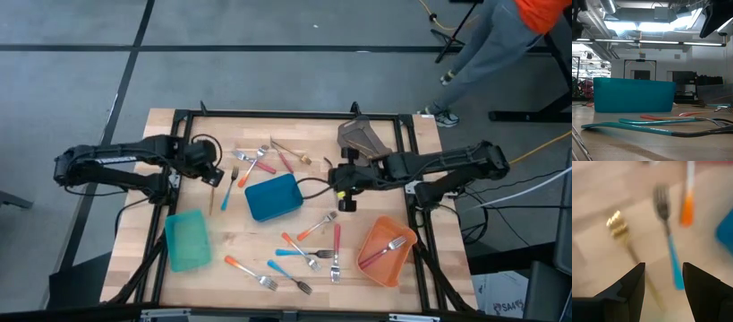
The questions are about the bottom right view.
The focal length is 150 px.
Operator: Which way, and how far, should the hand shift sideways to be centered on the gold fork near x=623, y=237? Roughly is fine.
Robot: left: 5cm
Operator: How should I move, left or right, to get my gripper in line with the blue-handled fork near x=667, y=237?
Robot: right
Operator: Tell me the along-axis distance from the gripper's tips to the blue-handled fork near x=667, y=237. Roughly is fine.
Robot: 13cm
Operator: how far is the gold fork near x=623, y=237 in front of gripper along the direction its pointing
Roughly is fine.
Robot: 12cm
